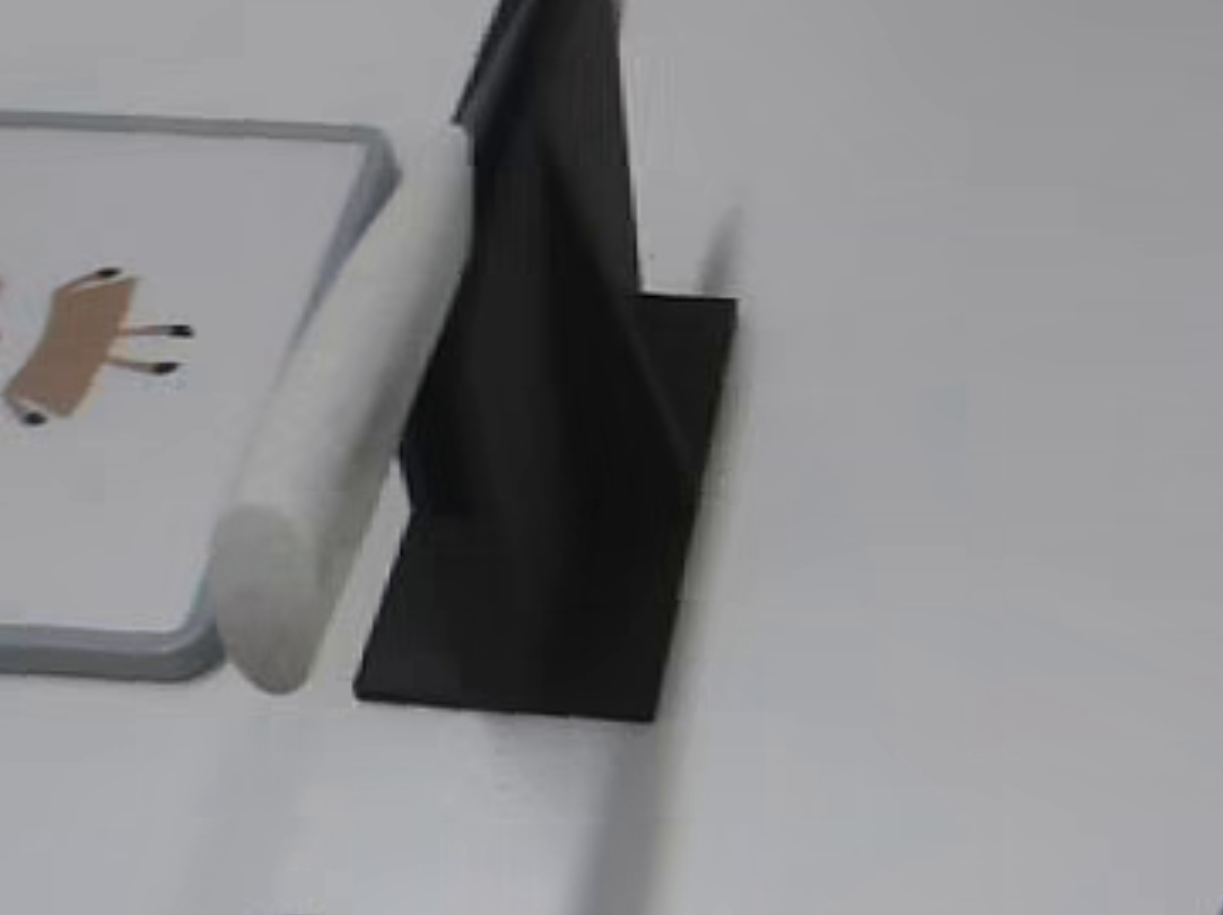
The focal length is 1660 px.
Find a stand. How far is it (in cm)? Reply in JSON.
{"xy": [550, 391], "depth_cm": 40.8}
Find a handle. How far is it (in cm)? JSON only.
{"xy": [333, 428], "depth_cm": 28.4}
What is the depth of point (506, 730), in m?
0.427
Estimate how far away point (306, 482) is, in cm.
27.6
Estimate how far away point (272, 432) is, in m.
0.282
